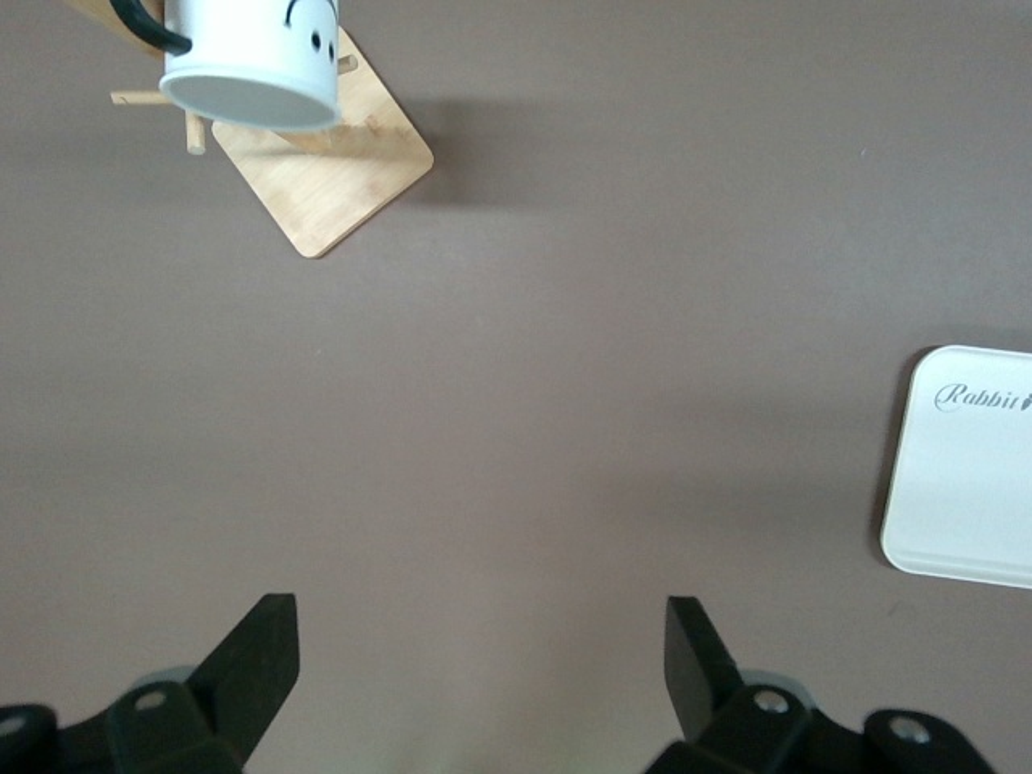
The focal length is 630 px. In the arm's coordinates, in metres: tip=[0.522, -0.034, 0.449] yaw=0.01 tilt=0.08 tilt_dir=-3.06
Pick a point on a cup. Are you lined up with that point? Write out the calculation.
Cup: pixel (252, 63)
Where the gripper would land: (546, 413)
Gap right in the image ≈ -0.131 m
Gap up in the image ≈ 0.213 m
Image right, in the arm's axes = (cos(yaw), sin(yaw)) = (cos(0.01), sin(0.01)) = (1.000, 0.010)
Image up, in the arm's axes = (-sin(yaw), cos(yaw)) = (-0.010, 1.000)
Move = gap right × image right + gap up × image up = -0.131 × (1.000, 0.010) + 0.213 × (-0.010, 1.000) = (-0.133, 0.212) m
Target = tip + move = (0.522, -0.034) + (-0.133, 0.212) = (0.389, 0.178) m
Distance to move = √((-0.133)² + 0.212²) = 0.250 m
Lined up (within 0.02 m)? 0.250 ≥ 0.02, so no
